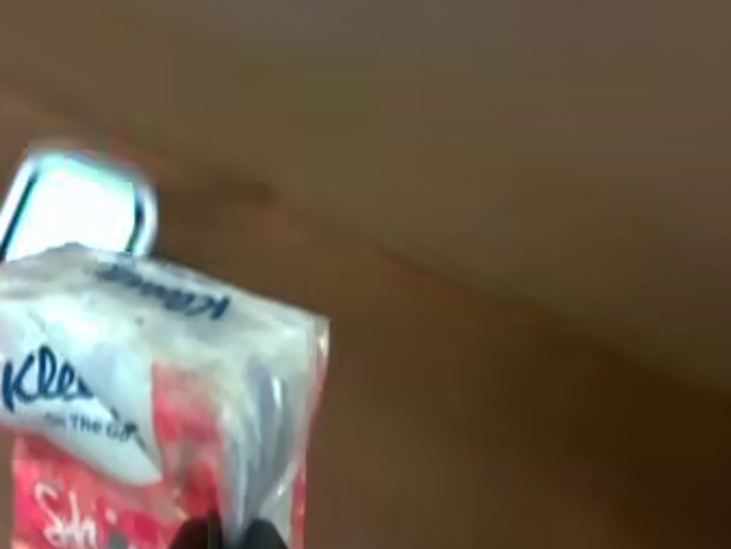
Q: distance between the spot at pixel (x=671, y=185) and the spot at pixel (x=636, y=248)?
Options: 6.6 centimeters | 13.1 centimeters | 3.3 centimeters
6.6 centimeters
camera to the spot at pixel (x=534, y=285) distance pls
Options: 57.7 centimeters | 144.5 centimeters | 36.5 centimeters | 91.3 centimeters
57.7 centimeters
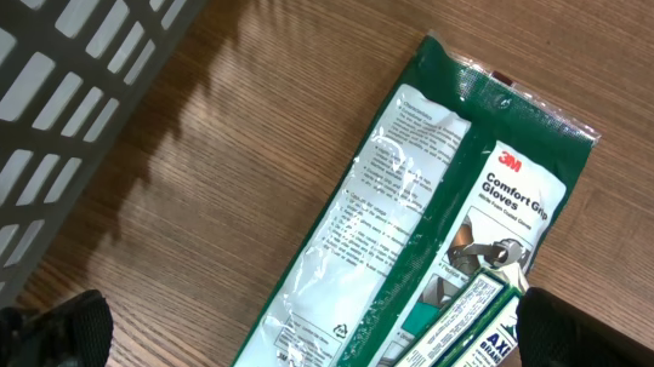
Q: distance between the spot at pixel (x=553, y=103) and the spot at pixel (x=225, y=239)?
Options: 13.1 centimeters | 3.9 centimeters | 23.9 centimeters | 7.1 centimeters
23.9 centimeters
camera to the spot at pixel (x=132, y=191) distance pls
Options: 25.0 centimeters | 38.5 centimeters | 91.1 centimeters | 59.2 centimeters
25.0 centimeters
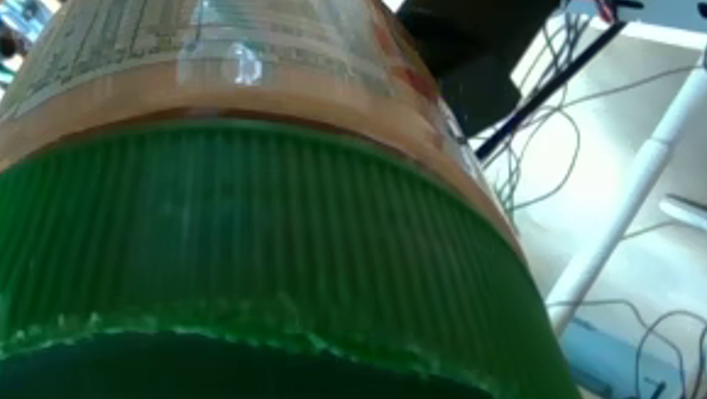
Q: distance between the spot at pixel (x=583, y=162) and the spot at pixel (x=6, y=25)?
Options: 97.0 centimeters | 145.3 centimeters
145.3 centimeters
camera to the spot at pixel (x=502, y=25) distance pls
Options: 36.5 centimeters | 161.0 centimeters | 76.6 centimeters | 17.4 centimeters
36.5 centimeters
